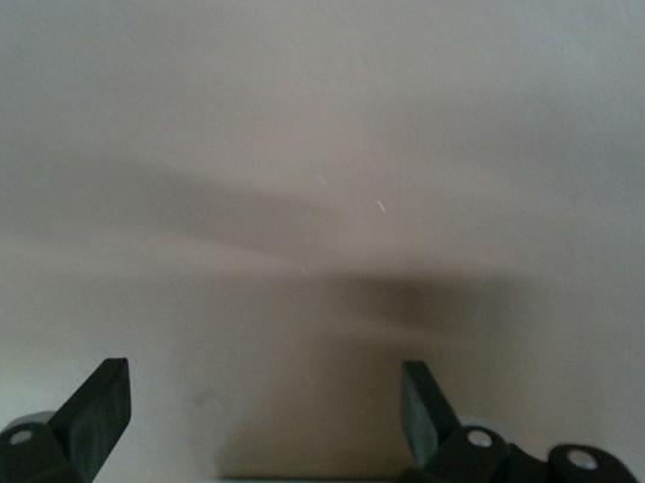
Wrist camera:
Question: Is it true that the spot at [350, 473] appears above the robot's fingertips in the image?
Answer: no

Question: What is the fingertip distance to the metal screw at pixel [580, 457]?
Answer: 9.9 centimeters

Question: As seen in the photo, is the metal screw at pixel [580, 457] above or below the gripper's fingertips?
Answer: below

